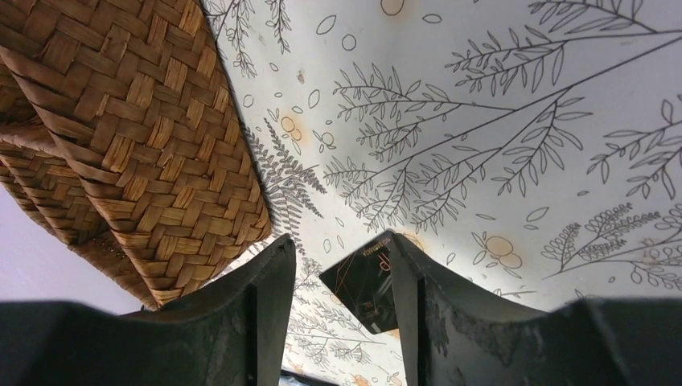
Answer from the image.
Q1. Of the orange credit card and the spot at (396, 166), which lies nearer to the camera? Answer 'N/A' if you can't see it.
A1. N/A

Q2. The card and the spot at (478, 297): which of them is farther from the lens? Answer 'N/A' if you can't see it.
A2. That would be the card.

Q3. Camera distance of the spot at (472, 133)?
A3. Looks like 0.119 m.

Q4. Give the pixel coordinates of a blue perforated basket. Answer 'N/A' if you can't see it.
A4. N/A

